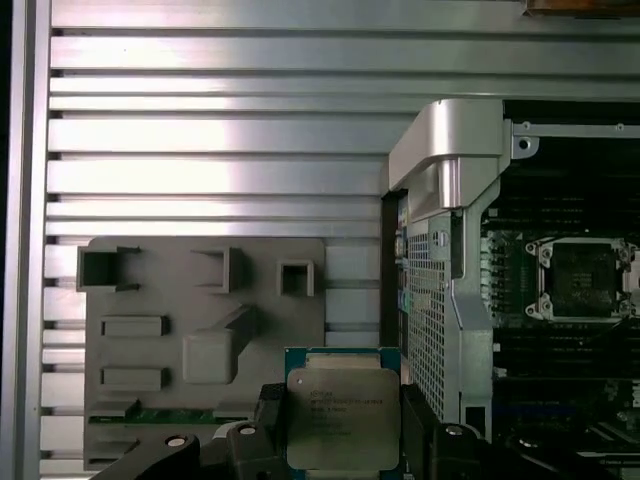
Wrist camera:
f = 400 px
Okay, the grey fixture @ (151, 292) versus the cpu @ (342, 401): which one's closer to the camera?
The cpu
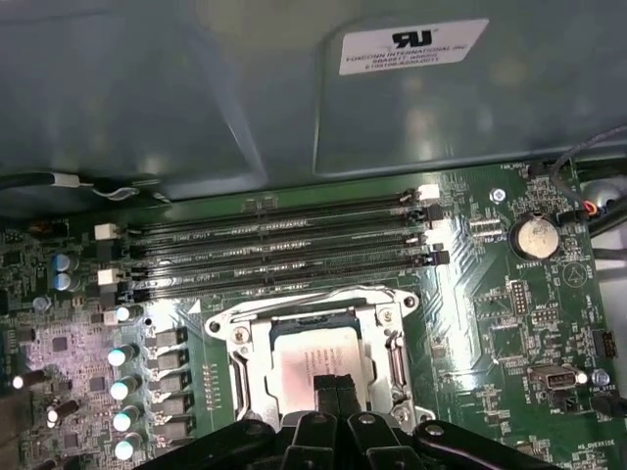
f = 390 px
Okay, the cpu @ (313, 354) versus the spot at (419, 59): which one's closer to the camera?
The spot at (419, 59)
